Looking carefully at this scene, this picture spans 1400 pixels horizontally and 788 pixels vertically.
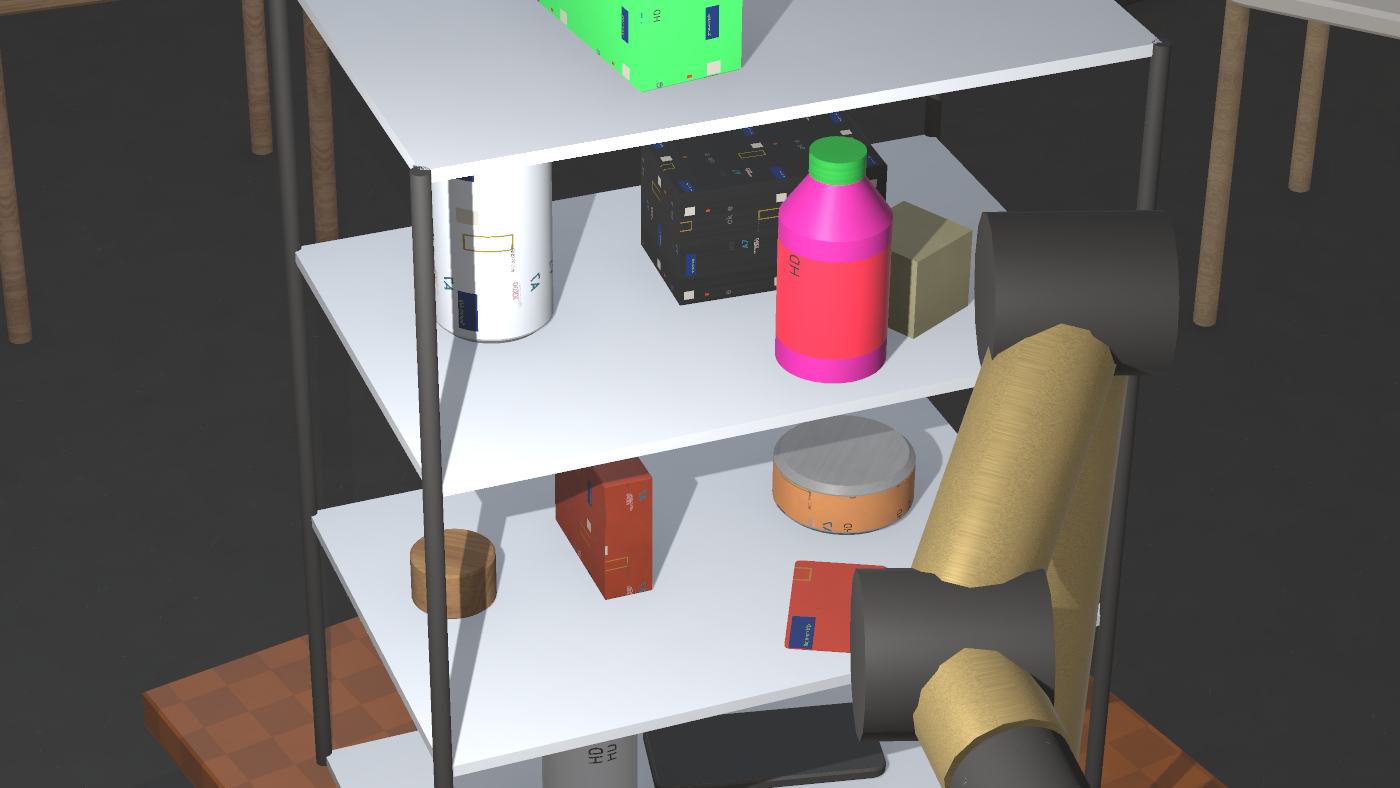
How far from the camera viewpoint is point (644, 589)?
1.92 meters

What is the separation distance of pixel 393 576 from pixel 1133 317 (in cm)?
57.2

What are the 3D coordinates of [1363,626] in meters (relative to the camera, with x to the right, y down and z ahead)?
(0.703, 0.246, 3.541)

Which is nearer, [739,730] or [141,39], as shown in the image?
[739,730]

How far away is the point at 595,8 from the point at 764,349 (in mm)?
226

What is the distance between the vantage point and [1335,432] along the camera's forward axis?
386.2 cm

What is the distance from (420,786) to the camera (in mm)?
2059

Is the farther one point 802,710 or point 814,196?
point 802,710

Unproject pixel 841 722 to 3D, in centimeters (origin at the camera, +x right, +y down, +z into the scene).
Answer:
(8.9, 20.7, 210.5)

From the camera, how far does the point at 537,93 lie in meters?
1.66

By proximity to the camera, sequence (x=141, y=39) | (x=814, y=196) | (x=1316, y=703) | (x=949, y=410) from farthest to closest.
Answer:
1. (x=141, y=39)
2. (x=949, y=410)
3. (x=1316, y=703)
4. (x=814, y=196)

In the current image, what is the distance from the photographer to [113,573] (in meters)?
3.60

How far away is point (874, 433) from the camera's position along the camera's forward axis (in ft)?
6.58

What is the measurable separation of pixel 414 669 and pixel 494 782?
223 mm

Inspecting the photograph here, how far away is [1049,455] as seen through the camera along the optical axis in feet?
4.96

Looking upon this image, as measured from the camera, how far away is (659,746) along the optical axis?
2082 millimetres

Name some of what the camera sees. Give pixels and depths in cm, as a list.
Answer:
- bottle (833, 269): 174.0 cm
- box (609, 523): 189.0 cm

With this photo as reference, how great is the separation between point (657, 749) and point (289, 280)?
1.300 ft
